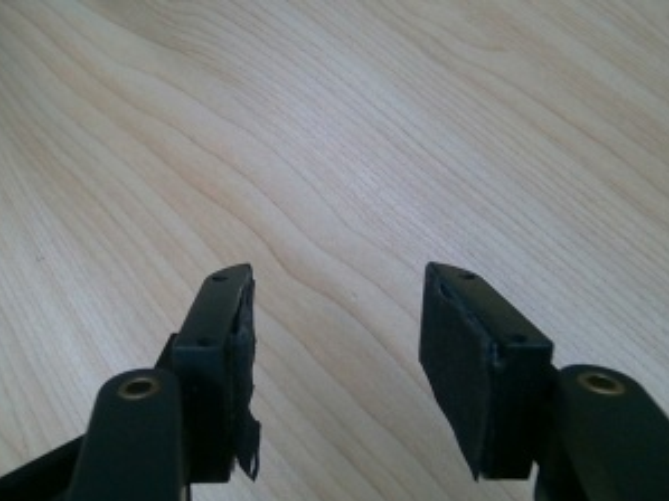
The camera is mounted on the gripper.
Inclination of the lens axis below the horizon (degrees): 68°
